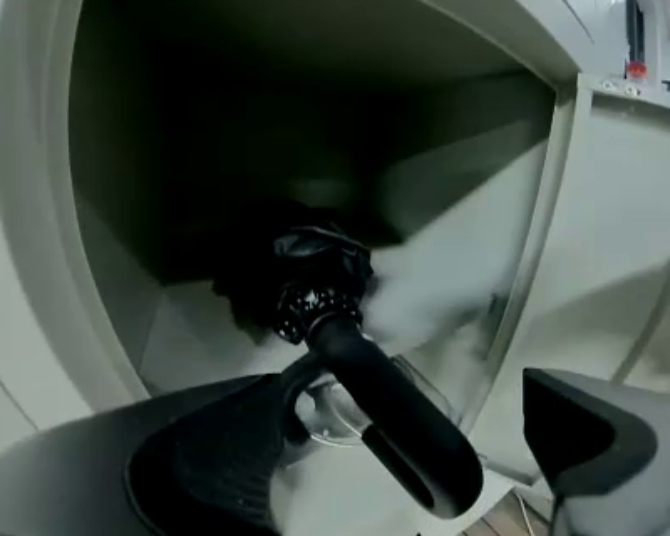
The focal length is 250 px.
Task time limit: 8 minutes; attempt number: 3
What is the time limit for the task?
The time limit for the task is 8 minutes.
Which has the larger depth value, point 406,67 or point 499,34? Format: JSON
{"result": "point 406,67"}
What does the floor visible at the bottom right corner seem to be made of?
The floor seems to be made of wood or wood-look planks.
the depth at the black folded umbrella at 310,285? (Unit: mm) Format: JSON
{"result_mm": 159}
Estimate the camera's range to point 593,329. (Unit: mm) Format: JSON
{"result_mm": 126}
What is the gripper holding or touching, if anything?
The black handle of an umbrella
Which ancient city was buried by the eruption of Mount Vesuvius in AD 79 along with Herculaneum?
Pompeii
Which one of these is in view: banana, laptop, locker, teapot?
Locker
